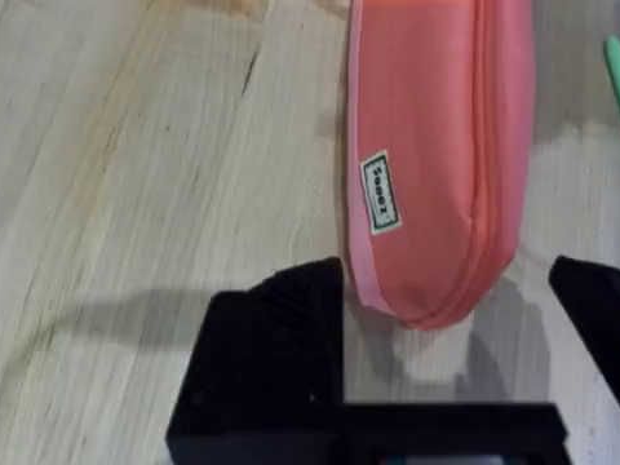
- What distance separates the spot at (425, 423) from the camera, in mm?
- 89 mm.
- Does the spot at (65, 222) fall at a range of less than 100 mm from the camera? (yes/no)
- No
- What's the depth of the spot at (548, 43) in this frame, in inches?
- 12.0 in or so.
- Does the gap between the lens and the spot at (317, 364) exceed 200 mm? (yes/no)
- No
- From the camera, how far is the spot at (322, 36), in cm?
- Around 28.9 cm.
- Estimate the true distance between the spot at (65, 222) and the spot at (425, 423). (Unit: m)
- approx 0.220 m
